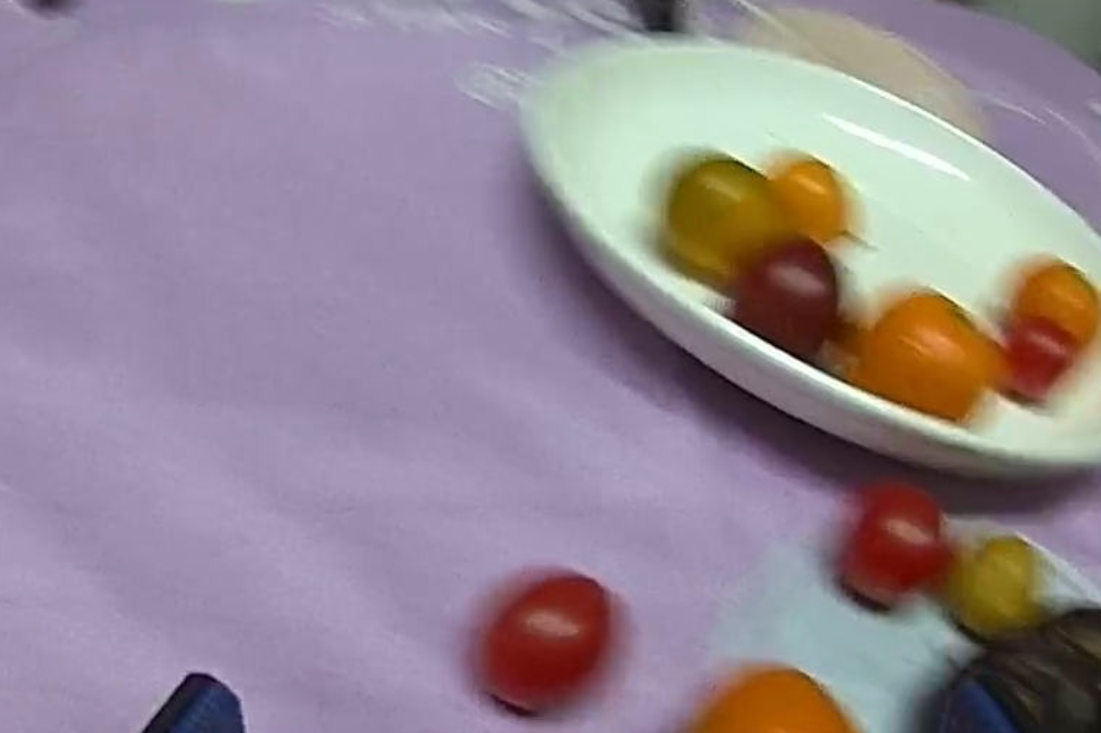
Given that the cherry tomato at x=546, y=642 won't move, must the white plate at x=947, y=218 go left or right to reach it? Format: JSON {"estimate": "left"}
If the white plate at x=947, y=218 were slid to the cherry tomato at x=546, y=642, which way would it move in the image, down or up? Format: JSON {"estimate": "down"}
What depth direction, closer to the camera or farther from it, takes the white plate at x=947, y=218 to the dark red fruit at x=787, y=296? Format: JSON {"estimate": "closer"}
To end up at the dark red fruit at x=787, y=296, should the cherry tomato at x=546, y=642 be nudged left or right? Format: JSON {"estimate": "right"}
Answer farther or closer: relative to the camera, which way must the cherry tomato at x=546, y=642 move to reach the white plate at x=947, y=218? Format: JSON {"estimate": "farther"}
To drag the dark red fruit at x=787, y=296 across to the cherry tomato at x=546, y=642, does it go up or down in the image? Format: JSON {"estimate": "down"}
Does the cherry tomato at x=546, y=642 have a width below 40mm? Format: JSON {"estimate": true}
